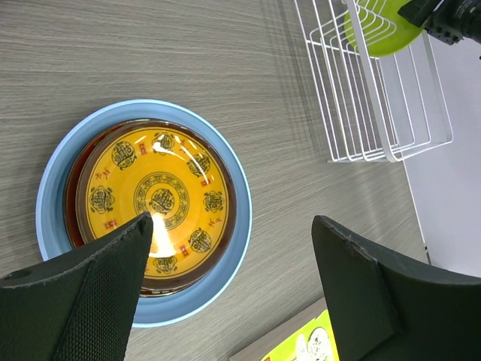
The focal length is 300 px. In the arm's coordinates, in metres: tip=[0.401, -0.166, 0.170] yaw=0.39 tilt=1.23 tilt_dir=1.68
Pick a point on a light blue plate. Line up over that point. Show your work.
Light blue plate: pixel (155, 311)
Going straight down, the gripper lands at: (131, 236)
Error right in the image ≈ 0.021 m
Error up in the image ≈ -0.063 m
Image right, in the arm's axes = (cos(yaw), sin(yaw)) = (cos(0.39), sin(0.39)) = (0.925, 0.380)
Image up, in the arm's axes = (-sin(yaw), cos(yaw)) = (-0.380, 0.925)
Move = error right × image right + error up × image up = 0.021 × (0.925, 0.380) + (-0.063) × (-0.380, 0.925) = (0.043, -0.050) m
Target = tip + move = (0.401, -0.166) + (0.043, -0.050) = (0.444, -0.216) m
Distance to move = √(0.043² + (-0.050)²) = 0.066 m
Lined up already (within 0.02 m)? 0.066 ≥ 0.02, so no
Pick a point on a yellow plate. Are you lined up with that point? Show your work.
Yellow plate: pixel (154, 167)
Going straight down, the gripper lands at: (131, 236)
Error right in the image ≈ 0.009 m
Error up in the image ≈ 0.062 m
Image right, in the arm's axes = (cos(yaw), sin(yaw)) = (cos(0.39), sin(0.39)) = (0.925, 0.380)
Image up, in the arm's axes = (-sin(yaw), cos(yaw)) = (-0.380, 0.925)
Move = error right × image right + error up × image up = 0.009 × (0.925, 0.380) + 0.062 × (-0.380, 0.925) = (-0.015, 0.061) m
Target = tip + move = (0.401, -0.166) + (-0.015, 0.061) = (0.386, -0.105) m
Distance to move = √((-0.015)² + 0.061²) = 0.063 m
Lined up (within 0.02 m)? 0.063 ≥ 0.02, so no
